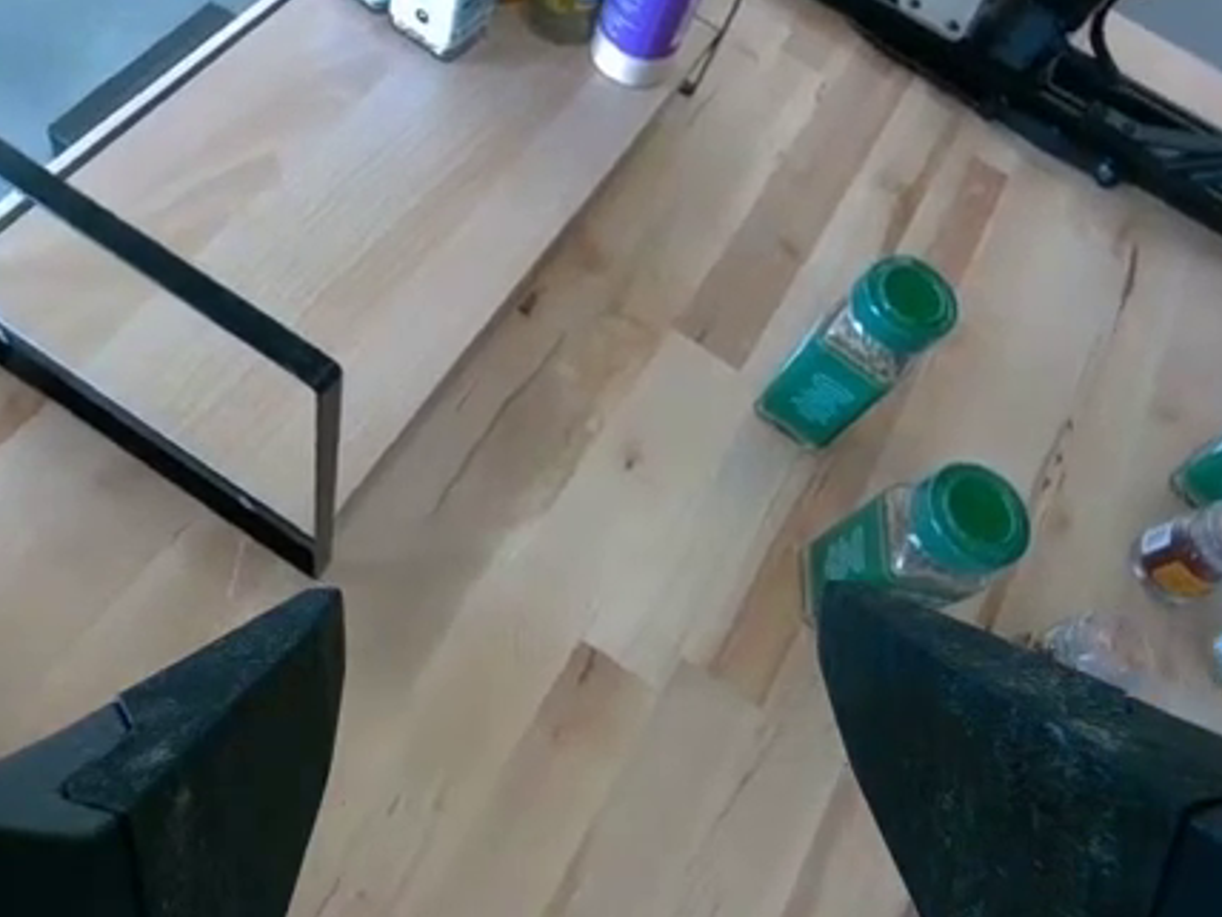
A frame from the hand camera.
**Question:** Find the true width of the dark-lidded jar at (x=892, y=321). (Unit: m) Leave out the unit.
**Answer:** 0.046

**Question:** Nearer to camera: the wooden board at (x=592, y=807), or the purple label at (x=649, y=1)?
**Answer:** wooden board

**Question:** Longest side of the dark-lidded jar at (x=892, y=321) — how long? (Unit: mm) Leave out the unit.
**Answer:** 110

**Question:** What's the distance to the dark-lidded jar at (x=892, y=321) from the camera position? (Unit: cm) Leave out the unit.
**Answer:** 40.1

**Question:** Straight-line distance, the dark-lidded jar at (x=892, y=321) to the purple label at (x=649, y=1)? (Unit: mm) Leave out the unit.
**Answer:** 210

